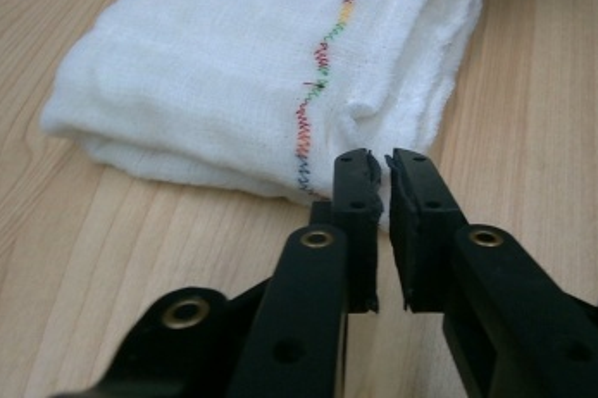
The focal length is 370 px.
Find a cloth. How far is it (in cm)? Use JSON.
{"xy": [230, 81], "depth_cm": 12.6}
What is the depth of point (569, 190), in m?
0.14
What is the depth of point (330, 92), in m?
0.13
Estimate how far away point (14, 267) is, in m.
0.13
